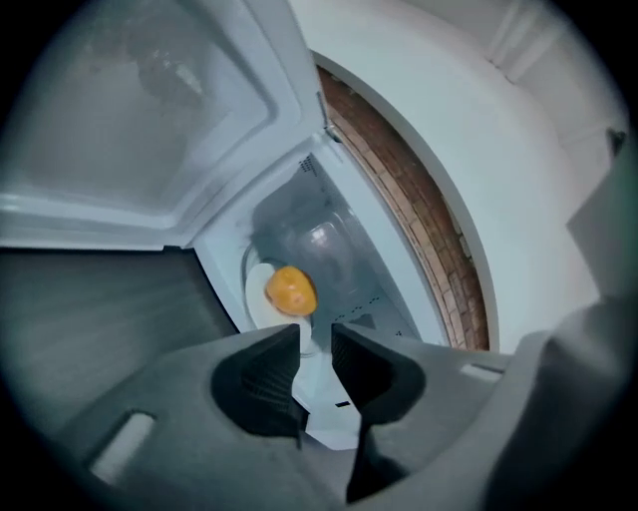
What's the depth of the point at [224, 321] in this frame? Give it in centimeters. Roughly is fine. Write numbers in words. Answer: Nineteen centimetres.
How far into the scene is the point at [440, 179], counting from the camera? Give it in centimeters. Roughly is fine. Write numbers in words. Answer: Forty-seven centimetres.
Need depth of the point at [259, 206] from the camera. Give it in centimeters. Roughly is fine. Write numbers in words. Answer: Twenty-three centimetres.
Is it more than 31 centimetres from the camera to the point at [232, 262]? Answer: No.
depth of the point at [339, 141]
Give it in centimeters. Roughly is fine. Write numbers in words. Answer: Fourteen centimetres.
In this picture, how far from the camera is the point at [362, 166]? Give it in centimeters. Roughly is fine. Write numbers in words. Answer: Thirteen centimetres.
